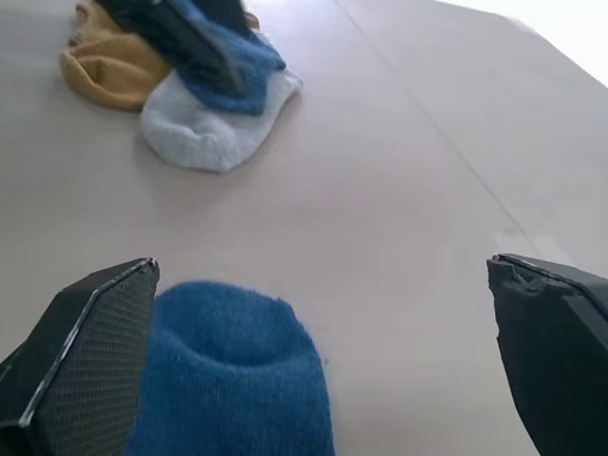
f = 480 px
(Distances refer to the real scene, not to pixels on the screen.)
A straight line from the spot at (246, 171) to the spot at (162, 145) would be 5.1 cm long.
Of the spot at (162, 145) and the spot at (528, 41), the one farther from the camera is the spot at (528, 41).
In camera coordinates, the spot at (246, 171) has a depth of 28.3 cm.
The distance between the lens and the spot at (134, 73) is 29.7 cm.
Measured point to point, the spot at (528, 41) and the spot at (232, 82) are 59.3 cm apart.
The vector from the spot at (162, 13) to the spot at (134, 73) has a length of 4.4 cm.
